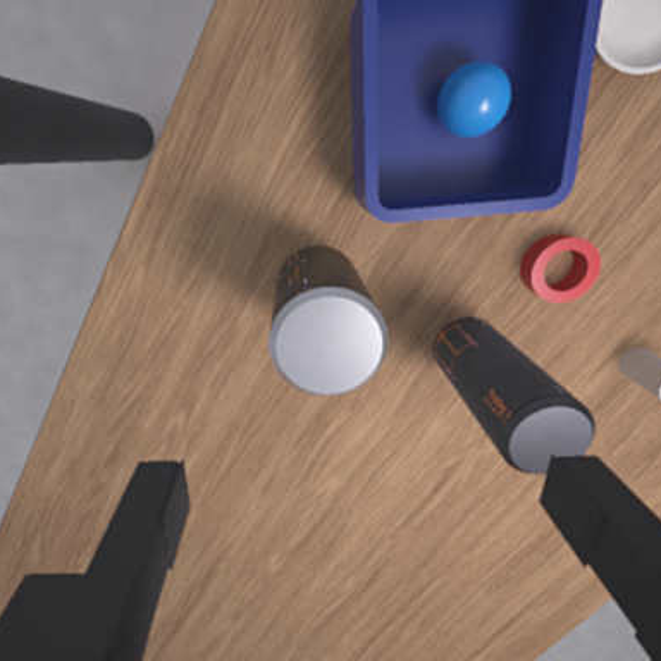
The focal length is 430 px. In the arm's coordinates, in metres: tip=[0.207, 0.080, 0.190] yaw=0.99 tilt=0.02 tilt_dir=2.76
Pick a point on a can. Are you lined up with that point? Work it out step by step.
Can: pixel (324, 324)
Going straight down, the gripper lands at: (333, 338)
Error right in the image: about -0.005 m
Error up in the image: about 0.009 m
Image right, in the arm's axes = (cos(yaw), sin(yaw)) = (cos(0.99), sin(0.99)) = (0.549, 0.836)
Image up, in the arm's axes = (-sin(yaw), cos(yaw)) = (-0.836, 0.549)
Move = error right * image right + error up * image up = -0.005 * (0.549, 0.836) + 0.009 * (-0.836, 0.549) = (-0.010, 0.001) m
Target = tip + move = (0.207, 0.080) + (-0.010, 0.001) = (0.197, 0.081) m
Distance to move = sqrt((-0.010)^2 + 0.001^2) = 0.010 m
Lined up (within 0.02 m)? 0.010 < 0.02, so yes
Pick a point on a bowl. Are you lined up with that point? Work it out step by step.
Bowl: pixel (651, 31)
Going straight down, the gripper lands at: (333, 338)
Error right in the image: about 0.211 m
Error up in the image: about 0.161 m
Image right, in the arm's axes = (cos(yaw), sin(yaw)) = (cos(0.99), sin(0.99)) = (0.549, 0.836)
Image up, in the arm's axes = (-sin(yaw), cos(yaw)) = (-0.836, 0.549)
Move = error right * image right + error up * image up = 0.211 * (0.549, 0.836) + 0.161 * (-0.836, 0.549) = (-0.019, 0.265) m
Target = tip + move = (0.207, 0.080) + (-0.019, 0.265) = (0.188, 0.345) m
Distance to move = sqrt((-0.019)^2 + 0.265^2) = 0.266 m
Lined up (within 0.02 m)? 0.266 >= 0.02, so no
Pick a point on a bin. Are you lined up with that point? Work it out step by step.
Bin: pixel (413, 80)
Going straight down, the gripper lands at: (333, 338)
Error right in the image: about 0.062 m
Error up in the image: about 0.137 m
Image right, in the arm's axes = (cos(yaw), sin(yaw)) = (cos(0.99), sin(0.99)) = (0.549, 0.836)
Image up, in the arm's axes = (-sin(yaw), cos(yaw)) = (-0.836, 0.549)
Move = error right * image right + error up * image up = 0.062 * (0.549, 0.836) + 0.137 * (-0.836, 0.549) = (-0.080, 0.127) m
Target = tip + move = (0.207, 0.080) + (-0.080, 0.127) = (0.127, 0.207) m
Distance to move = sqrt((-0.080)^2 + 0.127^2) = 0.150 m
Lined up (within 0.02 m)? 0.150 >= 0.02, so no
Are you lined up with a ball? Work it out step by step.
Ball: pixel (474, 98)
Going straight down, the gripper lands at: (333, 338)
Error right in the image: about 0.088 m
Error up in the image: about 0.121 m
Image right, in the arm's axes = (cos(yaw), sin(yaw)) = (cos(0.99), sin(0.99)) = (0.549, 0.836)
Image up, in the arm's axes = (-sin(yaw), cos(yaw)) = (-0.836, 0.549)
Move = error right * image right + error up * image up = 0.088 * (0.549, 0.836) + 0.121 * (-0.836, 0.549) = (-0.053, 0.140) m
Target = tip + move = (0.207, 0.080) + (-0.053, 0.140) = (0.154, 0.220) m
Distance to move = sqrt((-0.053)^2 + 0.140^2) = 0.150 m
Lined up (within 0.02 m)? 0.150 >= 0.02, so no
